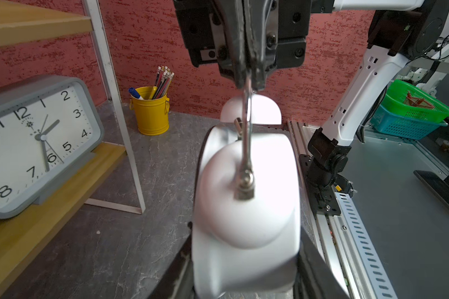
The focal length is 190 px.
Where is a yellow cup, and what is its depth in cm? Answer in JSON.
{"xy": [151, 111], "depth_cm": 54.8}
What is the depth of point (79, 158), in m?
0.256
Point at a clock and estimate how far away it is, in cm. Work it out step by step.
Pixel: (43, 127)
Edges: (43, 75), (43, 200)
Apparent size = 200 − 75 = 125 px
Physical size ≈ 14.0 cm
Depth = focal length × physical size ÷ apparent size = 190 × 14.0 ÷ 125 = 21.3 cm
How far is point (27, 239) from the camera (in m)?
0.184
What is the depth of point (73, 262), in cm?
30.6
